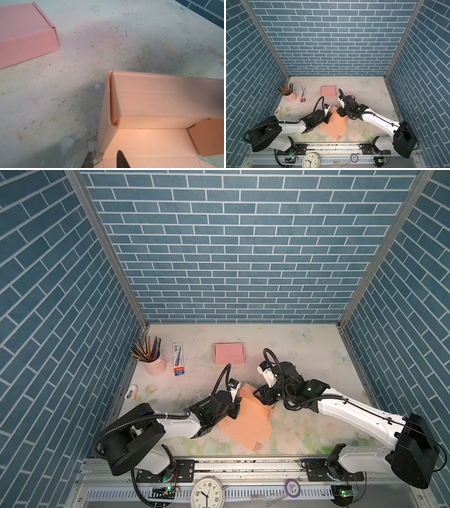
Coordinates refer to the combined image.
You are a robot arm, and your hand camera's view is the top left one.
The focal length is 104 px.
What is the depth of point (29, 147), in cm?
13.6
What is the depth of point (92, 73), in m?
0.207
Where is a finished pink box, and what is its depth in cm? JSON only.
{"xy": [4, 36], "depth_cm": 16.6}
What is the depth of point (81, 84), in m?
0.192
